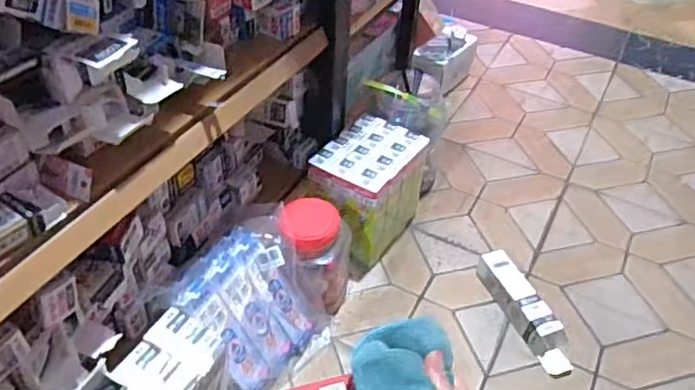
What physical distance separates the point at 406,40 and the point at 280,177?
1.416ft

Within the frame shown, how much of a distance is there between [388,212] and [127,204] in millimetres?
494

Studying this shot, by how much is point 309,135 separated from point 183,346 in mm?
441

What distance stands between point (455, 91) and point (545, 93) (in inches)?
8.63

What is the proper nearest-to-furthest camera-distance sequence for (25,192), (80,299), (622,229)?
(25,192), (80,299), (622,229)

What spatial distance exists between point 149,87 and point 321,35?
1.037ft

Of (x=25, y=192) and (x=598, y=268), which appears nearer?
(x=25, y=192)

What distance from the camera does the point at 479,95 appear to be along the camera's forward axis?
1467mm

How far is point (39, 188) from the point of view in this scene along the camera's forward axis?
1.982 ft

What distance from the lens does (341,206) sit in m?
0.977

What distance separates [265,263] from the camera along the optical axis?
86.8 centimetres

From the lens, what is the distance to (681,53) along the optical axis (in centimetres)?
165.7

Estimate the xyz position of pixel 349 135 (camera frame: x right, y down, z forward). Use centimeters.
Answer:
(0.4, -10.3, 103.9)

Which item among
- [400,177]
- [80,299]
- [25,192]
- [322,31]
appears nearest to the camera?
[25,192]

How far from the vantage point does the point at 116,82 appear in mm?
623

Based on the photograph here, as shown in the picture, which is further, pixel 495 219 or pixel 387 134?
pixel 495 219

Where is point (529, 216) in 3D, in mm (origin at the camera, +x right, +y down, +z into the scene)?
(351, 40, 1166)

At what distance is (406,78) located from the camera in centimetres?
113.6

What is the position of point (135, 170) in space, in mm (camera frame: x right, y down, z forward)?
(-232, -26, 657)

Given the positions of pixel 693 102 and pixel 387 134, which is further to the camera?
pixel 693 102

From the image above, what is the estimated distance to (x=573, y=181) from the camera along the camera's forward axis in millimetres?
1246

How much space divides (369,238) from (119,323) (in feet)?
1.393

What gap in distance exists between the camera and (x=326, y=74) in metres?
0.972
